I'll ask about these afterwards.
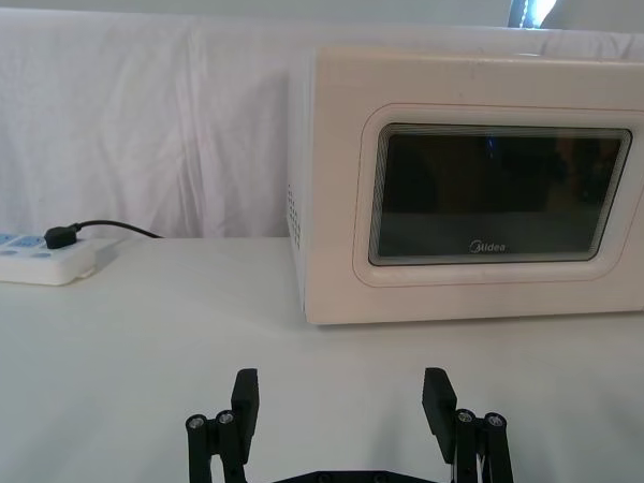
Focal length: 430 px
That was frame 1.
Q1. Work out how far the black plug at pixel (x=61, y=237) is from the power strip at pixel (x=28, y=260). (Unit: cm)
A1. About 4.6cm

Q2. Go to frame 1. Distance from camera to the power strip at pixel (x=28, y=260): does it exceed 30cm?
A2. Yes

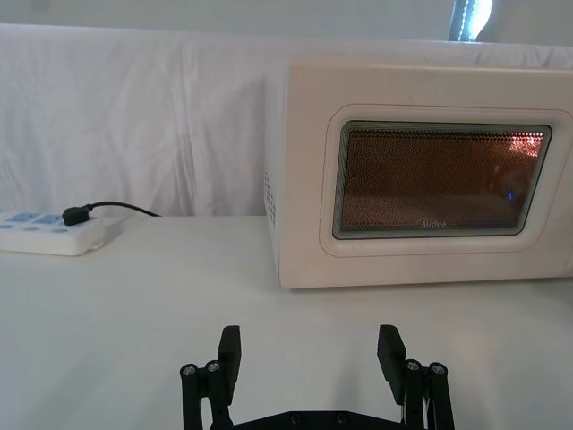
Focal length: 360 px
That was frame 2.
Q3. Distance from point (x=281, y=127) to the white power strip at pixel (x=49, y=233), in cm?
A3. About 34.9cm

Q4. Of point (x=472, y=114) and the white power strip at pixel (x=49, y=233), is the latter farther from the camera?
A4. Yes

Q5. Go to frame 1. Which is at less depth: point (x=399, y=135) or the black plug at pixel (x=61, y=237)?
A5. Point (x=399, y=135)

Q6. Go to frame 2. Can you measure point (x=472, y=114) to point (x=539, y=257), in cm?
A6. About 20.6cm

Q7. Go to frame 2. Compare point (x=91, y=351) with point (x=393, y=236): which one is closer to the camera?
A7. Point (x=91, y=351)

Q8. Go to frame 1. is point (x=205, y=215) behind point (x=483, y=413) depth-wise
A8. Yes

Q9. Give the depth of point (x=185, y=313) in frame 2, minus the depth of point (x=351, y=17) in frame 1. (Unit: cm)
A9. -44.9cm

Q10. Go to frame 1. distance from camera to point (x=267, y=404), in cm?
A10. About 31.4cm

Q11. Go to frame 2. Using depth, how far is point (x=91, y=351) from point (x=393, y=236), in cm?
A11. About 31.2cm

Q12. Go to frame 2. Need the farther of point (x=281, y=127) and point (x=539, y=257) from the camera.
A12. Point (x=539, y=257)

